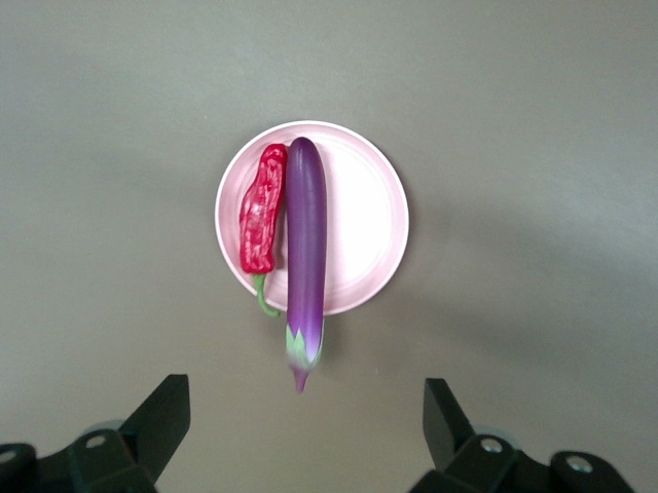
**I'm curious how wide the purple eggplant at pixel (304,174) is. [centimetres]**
3.6 cm.

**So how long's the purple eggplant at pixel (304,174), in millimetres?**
233 mm.

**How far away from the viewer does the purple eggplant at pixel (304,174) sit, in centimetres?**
36.9 cm.

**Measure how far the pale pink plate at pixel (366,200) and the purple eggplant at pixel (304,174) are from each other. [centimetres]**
7.5 cm.

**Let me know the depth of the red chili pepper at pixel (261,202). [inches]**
15.6 in.

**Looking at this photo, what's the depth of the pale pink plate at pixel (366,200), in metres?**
0.408 m.

